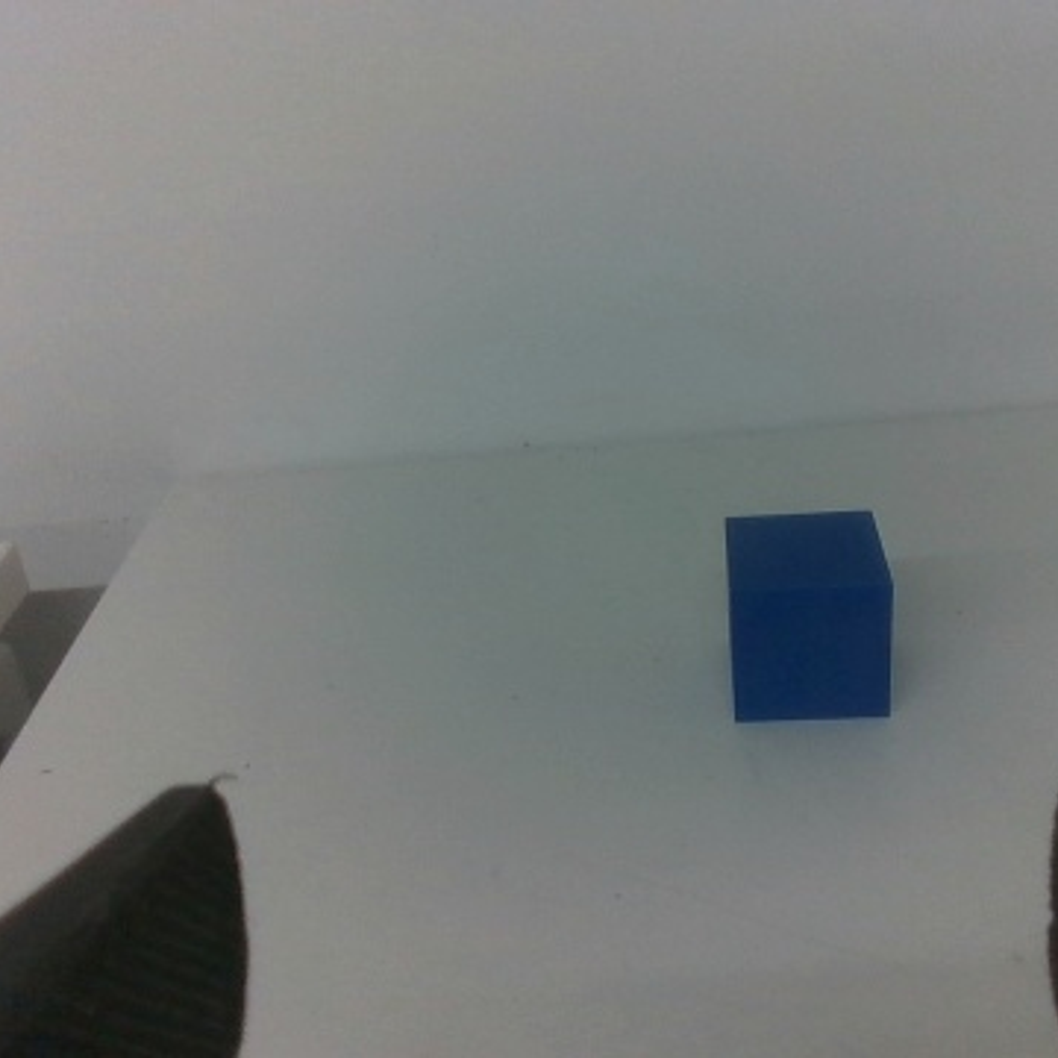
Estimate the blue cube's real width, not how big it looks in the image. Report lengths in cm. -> Approximately 4.9 cm.
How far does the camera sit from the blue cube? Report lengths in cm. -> Roughly 40.5 cm from the viewpoint.
